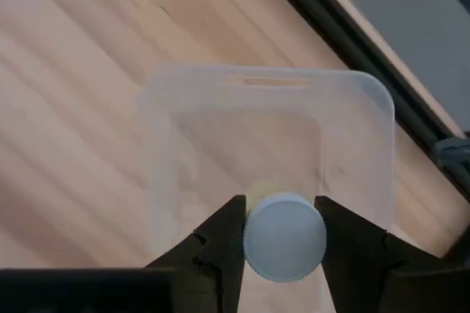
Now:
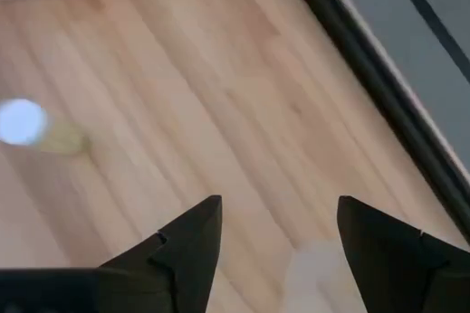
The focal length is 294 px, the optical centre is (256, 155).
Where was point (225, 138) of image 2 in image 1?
[70, 18]
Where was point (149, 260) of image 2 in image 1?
on the gripper
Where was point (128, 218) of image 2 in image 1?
out of view
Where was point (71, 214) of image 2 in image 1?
out of view
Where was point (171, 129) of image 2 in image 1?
[2, 18]
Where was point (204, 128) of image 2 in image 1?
[42, 11]
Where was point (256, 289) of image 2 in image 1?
[142, 170]
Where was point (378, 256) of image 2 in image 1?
on the gripper
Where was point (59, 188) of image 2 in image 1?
out of view
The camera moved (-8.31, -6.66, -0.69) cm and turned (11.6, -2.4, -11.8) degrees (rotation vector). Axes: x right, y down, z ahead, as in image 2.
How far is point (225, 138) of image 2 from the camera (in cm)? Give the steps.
Match in image 1: (70, 18)
Lens distortion: small
Corrected for the turn = (70, 18) rotated by (-11.6, 2.4, 11.8) degrees = (123, 57)
Disparity in x = 123 - 225 = -102 px
Pixels from centre = 123 - 256 = -133 px
Depth = (focal length * move right - pixels from centre * move ahead) / disparity = (294 * (-8.31) - (-133) * (-0.69)) / (-102) = (-2443.14 - 91.77) / (-102) = -2534.91 / (-102) = 24.9 cm
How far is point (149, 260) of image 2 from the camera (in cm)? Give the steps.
Match in image 1: it moves with the camera, so can't triangulate
Depth ≈ 6.0 cm
